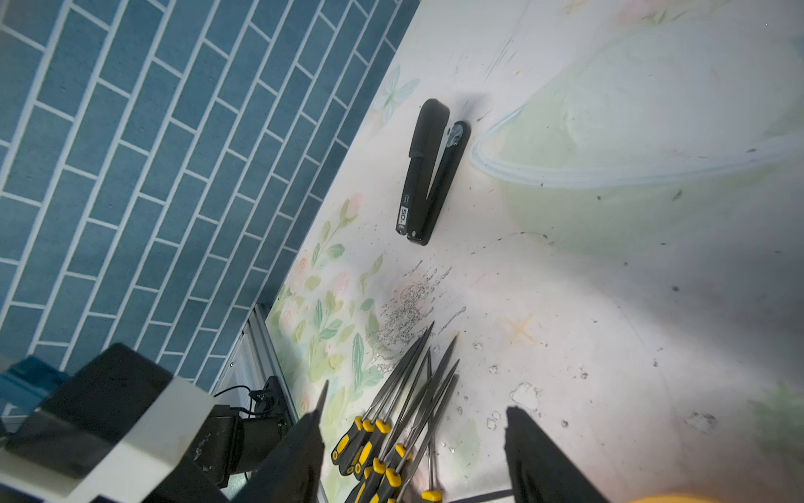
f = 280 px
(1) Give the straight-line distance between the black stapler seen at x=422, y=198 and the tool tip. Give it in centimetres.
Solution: 26.3 cm from the fingertips.
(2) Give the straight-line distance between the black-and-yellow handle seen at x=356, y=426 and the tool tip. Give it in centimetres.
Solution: 26.5 cm from the fingertips.
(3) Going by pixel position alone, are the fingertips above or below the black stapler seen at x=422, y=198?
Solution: The fingertips appear below the black stapler seen at x=422, y=198 in the frame.
